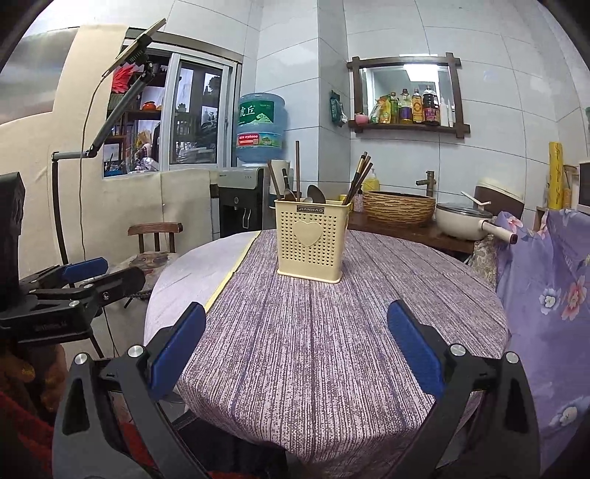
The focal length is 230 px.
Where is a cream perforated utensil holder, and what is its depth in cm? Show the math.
Location: (310, 230)
Endpoints: (277, 234), (344, 243)
Apparent span = √((344 − 277)² + (243 − 234)²) = 68 px
Physical span ≈ 13.0 cm
Distance from the camera = focal length × physical span ÷ apparent span = 230 × 13.0 ÷ 68 = 44.0 cm
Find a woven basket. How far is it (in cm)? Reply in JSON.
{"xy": [386, 206], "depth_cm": 92.5}
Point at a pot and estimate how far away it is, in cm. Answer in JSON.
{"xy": [461, 221], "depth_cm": 70.4}
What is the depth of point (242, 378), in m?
0.202
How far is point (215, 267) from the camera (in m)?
0.486
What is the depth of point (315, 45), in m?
0.927
